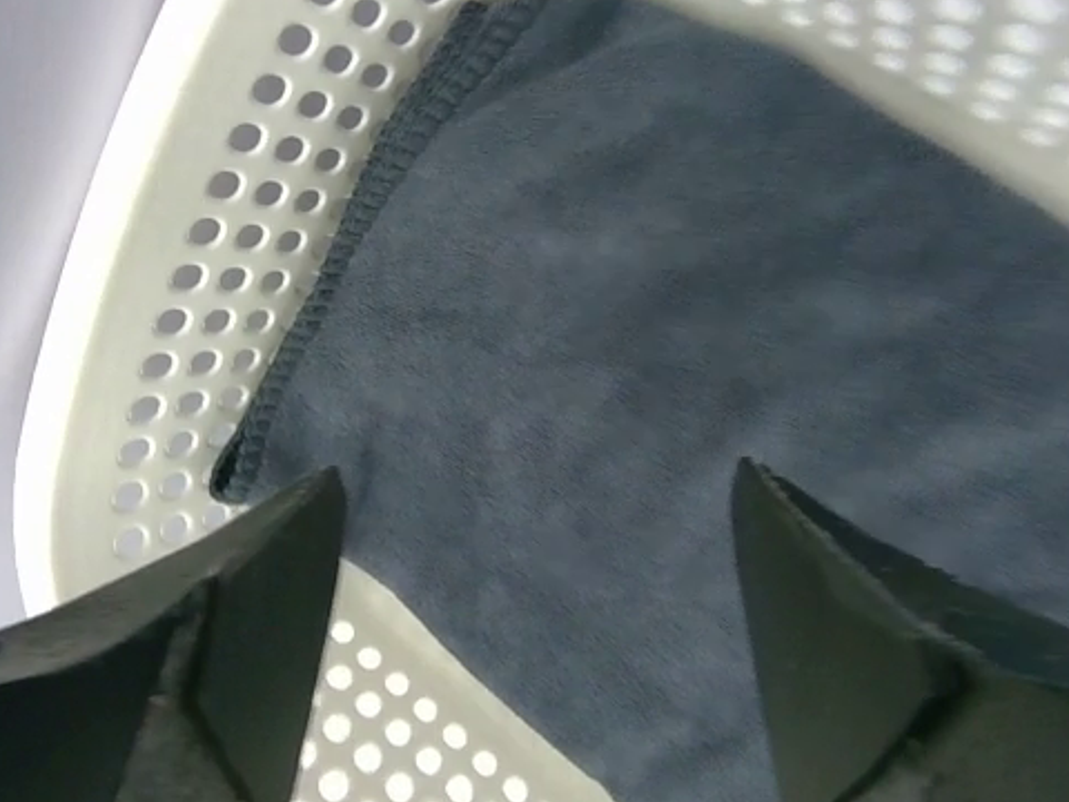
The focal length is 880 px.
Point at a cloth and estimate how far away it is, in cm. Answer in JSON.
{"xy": [662, 263], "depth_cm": 19.6}
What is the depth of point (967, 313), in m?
0.178
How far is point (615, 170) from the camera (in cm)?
19.3
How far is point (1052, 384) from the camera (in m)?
0.174
